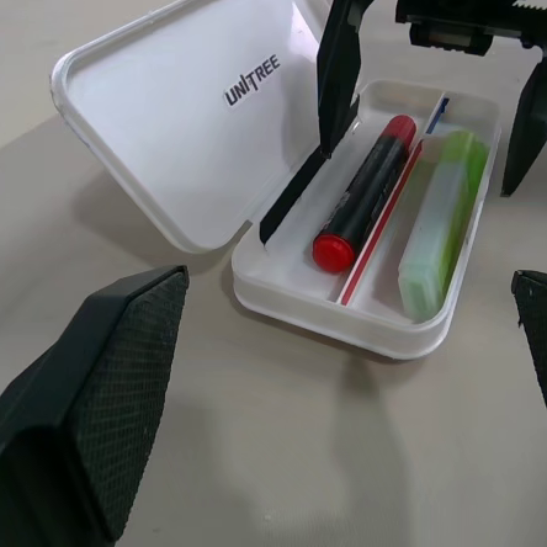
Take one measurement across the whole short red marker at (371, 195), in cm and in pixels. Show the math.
Actual span ≈ 1.8 cm
Edges: (350, 184), (384, 202)
Span in pixels = √((384 − 350)² + (202 − 184)²) = 38 px
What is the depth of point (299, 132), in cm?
25.4
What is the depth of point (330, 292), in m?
0.197
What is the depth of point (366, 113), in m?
0.298
